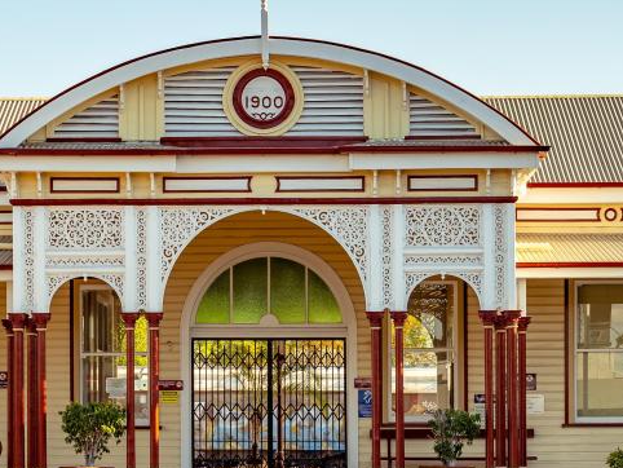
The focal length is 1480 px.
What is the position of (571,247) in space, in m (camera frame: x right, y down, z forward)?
(3.91, 0.21, 22.42)

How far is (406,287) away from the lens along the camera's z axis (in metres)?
20.0

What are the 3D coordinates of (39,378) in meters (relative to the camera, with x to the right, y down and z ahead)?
(-3.68, 1.95, 19.79)

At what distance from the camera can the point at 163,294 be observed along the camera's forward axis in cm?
2012

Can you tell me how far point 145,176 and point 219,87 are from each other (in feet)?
5.40

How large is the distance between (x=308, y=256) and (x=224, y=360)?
2024 mm

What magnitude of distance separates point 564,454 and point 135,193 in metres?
7.94

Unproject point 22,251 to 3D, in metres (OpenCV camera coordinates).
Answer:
(-3.93, 0.24, 19.94)

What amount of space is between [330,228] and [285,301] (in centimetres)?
282

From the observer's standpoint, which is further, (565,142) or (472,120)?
(565,142)

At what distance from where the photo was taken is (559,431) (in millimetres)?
22887

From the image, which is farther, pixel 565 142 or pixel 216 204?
pixel 565 142

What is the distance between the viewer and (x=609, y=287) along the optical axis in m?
23.3

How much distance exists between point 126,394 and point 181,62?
17.3ft

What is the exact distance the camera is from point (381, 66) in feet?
66.4

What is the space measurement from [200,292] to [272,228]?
1462 millimetres

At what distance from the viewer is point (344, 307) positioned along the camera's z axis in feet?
73.7

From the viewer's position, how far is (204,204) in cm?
2003

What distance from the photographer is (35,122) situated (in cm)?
1988

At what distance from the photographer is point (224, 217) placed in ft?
67.1
